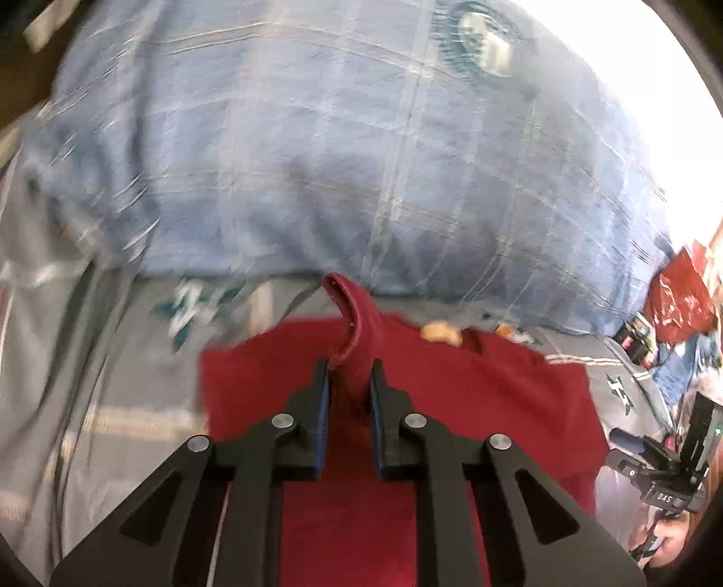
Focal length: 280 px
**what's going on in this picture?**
a dark two-fingered gripper is pinching up a fold of cloth on a bed-like surface, with a big plaid bundle behind it and another gripper off to the right.

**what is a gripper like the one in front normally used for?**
it's used for grabbing, holding and moving objects.

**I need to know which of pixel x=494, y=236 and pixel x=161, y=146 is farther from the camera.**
Comparing pixel x=161, y=146 and pixel x=494, y=236, the more distant object is pixel x=494, y=236.

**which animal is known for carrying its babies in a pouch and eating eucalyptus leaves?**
that's the koala.

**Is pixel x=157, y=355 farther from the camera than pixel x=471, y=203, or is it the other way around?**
Of pixel x=157, y=355 and pixel x=471, y=203, the more distant from the viewpoint is pixel x=471, y=203.

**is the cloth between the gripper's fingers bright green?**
no, it's dark red.

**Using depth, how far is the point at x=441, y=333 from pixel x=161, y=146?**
The direct distance between the point at x=441, y=333 and pixel x=161, y=146 works out to 34.2 cm.

